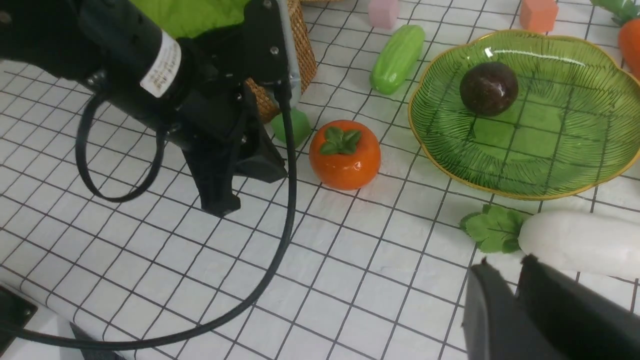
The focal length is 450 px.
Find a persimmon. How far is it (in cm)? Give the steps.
Location: (345, 146)
Endpoints: (309, 155), (380, 155)
Size in pixels = 380 - 309 = 71 px
True size ~ 8.0 cm
Depth = focal length * true size / size in pixels = 450 * 8.0 / 71 = 50.7 cm
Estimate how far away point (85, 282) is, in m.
0.538
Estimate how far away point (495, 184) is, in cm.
50.0
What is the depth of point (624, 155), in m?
0.470
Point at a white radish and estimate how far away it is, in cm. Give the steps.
Location: (581, 241)
Endpoints: (577, 270), (585, 213)
Size in pixels = sqrt((585 - 577)**2 + (270 - 213)**2) = 58 px
True size ~ 5.3 cm
Depth = focal length * true size / size in pixels = 450 * 5.3 / 58 = 41.1 cm
